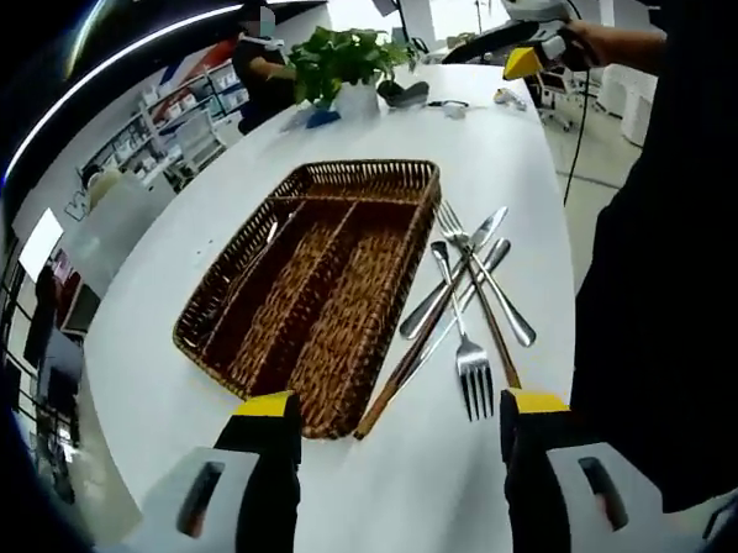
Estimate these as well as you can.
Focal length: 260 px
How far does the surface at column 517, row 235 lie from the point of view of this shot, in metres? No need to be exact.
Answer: 0.28 metres.
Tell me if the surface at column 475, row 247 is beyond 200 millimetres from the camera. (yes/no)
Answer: Yes.
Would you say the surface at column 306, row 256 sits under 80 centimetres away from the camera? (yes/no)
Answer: Yes.
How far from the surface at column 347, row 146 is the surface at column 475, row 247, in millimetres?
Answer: 426 millimetres.
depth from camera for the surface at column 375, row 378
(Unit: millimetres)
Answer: 221 millimetres.
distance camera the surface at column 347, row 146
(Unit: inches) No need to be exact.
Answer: 22 inches.
